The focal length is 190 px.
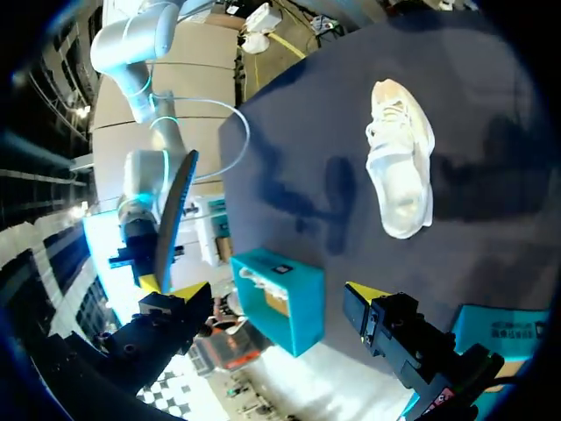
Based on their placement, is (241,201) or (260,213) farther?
(241,201)

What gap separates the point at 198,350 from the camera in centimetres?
221.8

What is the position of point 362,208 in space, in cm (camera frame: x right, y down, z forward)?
(18.8, -1.5, 38.8)

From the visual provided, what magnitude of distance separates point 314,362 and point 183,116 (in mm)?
3631

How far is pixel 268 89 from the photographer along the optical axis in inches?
21.77

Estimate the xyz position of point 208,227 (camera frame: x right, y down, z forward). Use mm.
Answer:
(-736, 131, 1838)

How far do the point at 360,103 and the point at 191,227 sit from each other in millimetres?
2064

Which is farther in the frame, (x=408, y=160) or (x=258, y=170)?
(x=258, y=170)

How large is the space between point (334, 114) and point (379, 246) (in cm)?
32.6

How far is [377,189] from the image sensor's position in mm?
268

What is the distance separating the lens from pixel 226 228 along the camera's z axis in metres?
2.002

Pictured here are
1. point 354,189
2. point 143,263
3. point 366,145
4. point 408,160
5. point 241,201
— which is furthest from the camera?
point 241,201

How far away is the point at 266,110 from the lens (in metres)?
0.588

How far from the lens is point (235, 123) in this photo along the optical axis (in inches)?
30.60

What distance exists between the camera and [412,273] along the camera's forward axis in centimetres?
30.5

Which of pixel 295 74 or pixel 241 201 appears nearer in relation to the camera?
pixel 295 74

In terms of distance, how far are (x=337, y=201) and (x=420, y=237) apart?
218mm

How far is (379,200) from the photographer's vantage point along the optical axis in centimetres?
27.2

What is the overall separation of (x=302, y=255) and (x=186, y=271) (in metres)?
2.283

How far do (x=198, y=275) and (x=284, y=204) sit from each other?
2.332 metres

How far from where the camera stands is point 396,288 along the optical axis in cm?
33.7

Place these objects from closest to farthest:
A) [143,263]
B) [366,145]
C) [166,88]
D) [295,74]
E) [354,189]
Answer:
[143,263] → [366,145] → [354,189] → [295,74] → [166,88]

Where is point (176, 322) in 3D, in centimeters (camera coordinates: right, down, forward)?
(-4.6, 4.8, 6.4)
